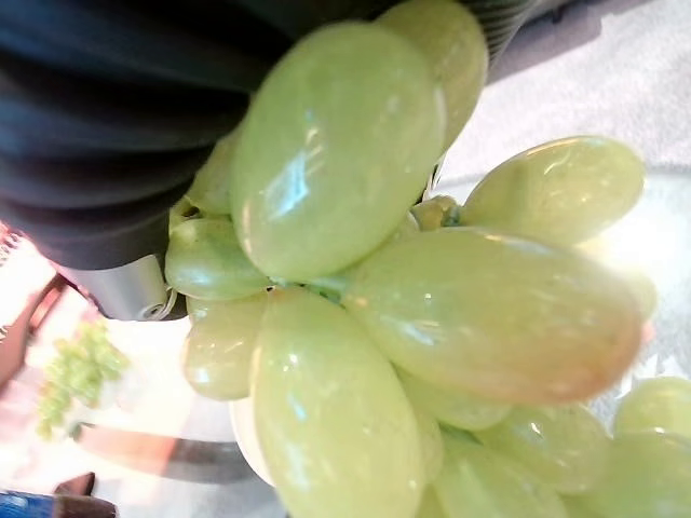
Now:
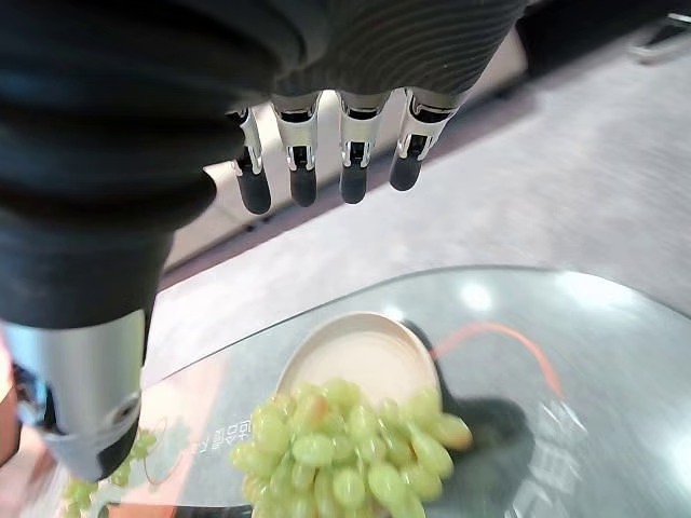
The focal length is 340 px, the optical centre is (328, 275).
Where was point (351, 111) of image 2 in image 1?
on the gripper
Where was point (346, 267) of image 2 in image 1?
hidden
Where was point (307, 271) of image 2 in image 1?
hidden
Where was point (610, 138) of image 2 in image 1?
[676, 71]
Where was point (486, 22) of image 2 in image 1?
on the gripper
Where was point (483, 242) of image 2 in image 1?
hidden
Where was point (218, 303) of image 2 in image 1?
hidden
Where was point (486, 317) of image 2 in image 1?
hidden
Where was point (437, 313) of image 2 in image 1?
hidden
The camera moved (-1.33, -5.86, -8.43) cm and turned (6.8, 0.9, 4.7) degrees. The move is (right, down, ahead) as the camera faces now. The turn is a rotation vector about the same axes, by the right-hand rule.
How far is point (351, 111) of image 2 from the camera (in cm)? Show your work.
Same point in image 1: it moves with the camera, so can't triangulate
Estimated depth ≈ 11.7 cm
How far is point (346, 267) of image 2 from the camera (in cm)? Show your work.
Same point in image 1: hidden, so can't triangulate
Estimated depth ≈ 106.7 cm
